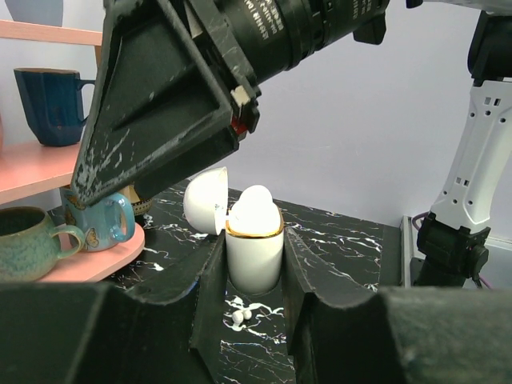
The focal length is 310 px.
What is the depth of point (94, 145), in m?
0.137
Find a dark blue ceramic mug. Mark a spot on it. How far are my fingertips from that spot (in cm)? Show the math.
Where the fingertips would meet: pixel (253, 235), depth ≈ 14.9 cm
Dark blue ceramic mug: pixel (50, 92), depth ≈ 44.7 cm
Ahead = object depth - fingertip depth = 44.7 - 14.9 = 29.8 cm
Right of the fingertips ≈ -29.7 cm
Down from the fingertips ≈ -16.8 cm
Straight-line distance = sqrt(ahead^2 + right^2 + down^2) = sqrt(29.8^2 + (-29.7)^2 + (-16.8)^2) = 45.3 cm
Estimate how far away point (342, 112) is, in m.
0.772
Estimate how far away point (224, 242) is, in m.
0.121
